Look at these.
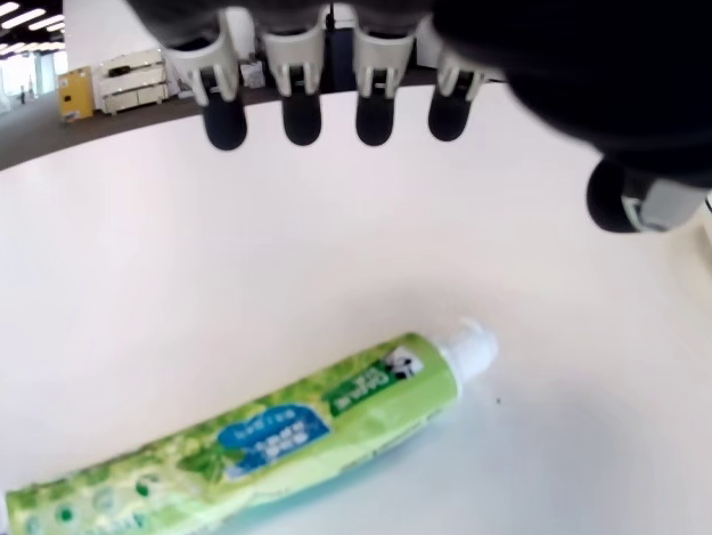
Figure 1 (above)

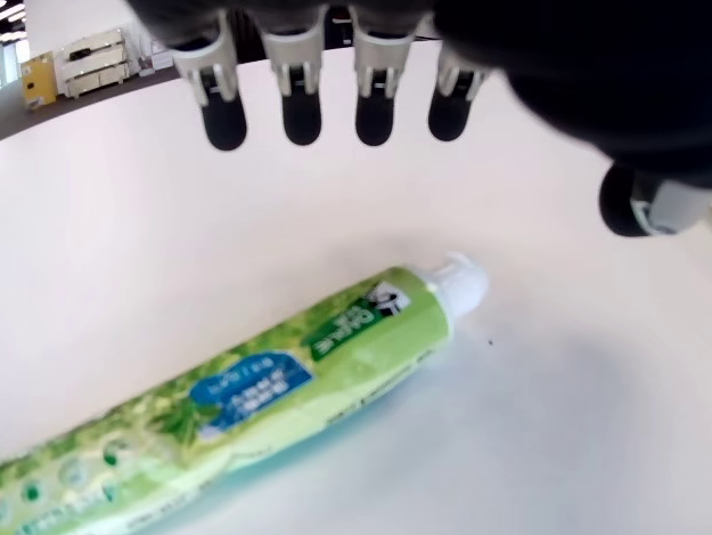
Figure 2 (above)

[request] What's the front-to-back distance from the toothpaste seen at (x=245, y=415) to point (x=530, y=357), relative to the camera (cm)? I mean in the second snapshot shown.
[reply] 3.5 cm
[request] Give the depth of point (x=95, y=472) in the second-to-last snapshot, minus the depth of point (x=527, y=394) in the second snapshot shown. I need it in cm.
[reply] -2.1 cm
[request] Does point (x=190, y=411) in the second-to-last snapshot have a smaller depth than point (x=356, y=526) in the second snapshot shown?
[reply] No
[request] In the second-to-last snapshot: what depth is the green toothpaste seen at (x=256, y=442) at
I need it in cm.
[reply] 11.2 cm
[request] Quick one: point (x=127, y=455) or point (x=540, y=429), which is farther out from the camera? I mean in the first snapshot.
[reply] Point (x=540, y=429)
